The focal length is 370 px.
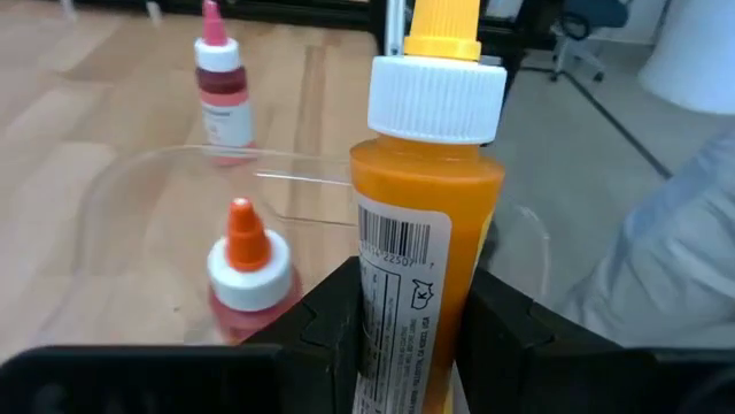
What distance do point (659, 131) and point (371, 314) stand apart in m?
2.844

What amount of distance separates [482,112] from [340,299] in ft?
0.154

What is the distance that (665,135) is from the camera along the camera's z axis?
2.227 metres

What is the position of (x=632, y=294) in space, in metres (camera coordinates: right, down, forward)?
(0.470, 0.151, 0.662)

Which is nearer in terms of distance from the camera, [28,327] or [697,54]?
[28,327]

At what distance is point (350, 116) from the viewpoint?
0.390 metres

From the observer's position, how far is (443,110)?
0.229 feet

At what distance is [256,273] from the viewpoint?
122mm

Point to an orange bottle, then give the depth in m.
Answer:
(431, 197), 0.071 m

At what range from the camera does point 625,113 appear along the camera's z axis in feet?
7.758

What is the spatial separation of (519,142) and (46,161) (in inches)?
78.51

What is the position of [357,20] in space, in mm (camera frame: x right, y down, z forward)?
(-20, -285, 552)

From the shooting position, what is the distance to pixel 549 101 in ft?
7.734

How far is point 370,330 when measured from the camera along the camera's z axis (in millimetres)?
87

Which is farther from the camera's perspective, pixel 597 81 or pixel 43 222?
pixel 597 81

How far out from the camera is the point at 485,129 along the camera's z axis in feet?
0.240

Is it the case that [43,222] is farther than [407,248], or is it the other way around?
[43,222]

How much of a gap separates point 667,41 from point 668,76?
8.68 inches
